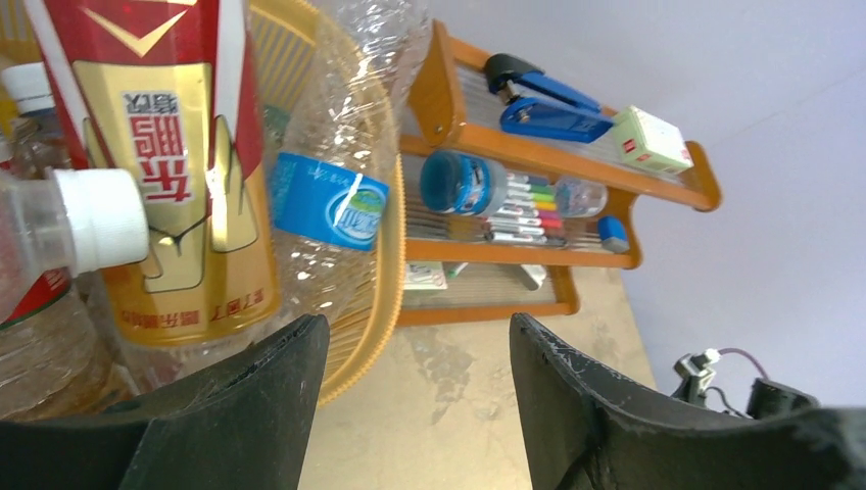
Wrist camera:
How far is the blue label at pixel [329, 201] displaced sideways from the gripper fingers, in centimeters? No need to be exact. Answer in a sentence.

The arm's lateral step to align the jaws with the blue label at pixel [329, 201] is 5cm left.

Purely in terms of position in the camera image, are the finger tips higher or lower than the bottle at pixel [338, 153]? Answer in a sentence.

The finger tips are lower in the camera image.

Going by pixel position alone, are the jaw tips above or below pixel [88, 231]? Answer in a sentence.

The jaw tips appear below pixel [88, 231] in the photo.

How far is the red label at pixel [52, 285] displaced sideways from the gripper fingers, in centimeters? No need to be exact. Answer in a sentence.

The arm's lateral step to align the jaws with the red label at pixel [52, 285] is 14cm left.

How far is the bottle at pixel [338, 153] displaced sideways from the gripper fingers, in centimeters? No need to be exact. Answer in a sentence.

The arm's lateral step to align the jaws with the bottle at pixel [338, 153] is 4cm left.

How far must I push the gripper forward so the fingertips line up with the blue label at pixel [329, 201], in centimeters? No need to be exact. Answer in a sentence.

The approach-axis offset between the TCP and the blue label at pixel [329, 201] is 8cm.

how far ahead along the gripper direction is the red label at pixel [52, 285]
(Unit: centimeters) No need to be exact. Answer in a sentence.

The remaining forward travel before the fingers are even with the red label at pixel [52, 285] is 2cm.

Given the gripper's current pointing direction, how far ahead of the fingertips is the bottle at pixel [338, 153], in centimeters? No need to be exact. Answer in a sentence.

The forward offset of the bottle at pixel [338, 153] from the gripper's fingertips along the tool axis is 11cm.

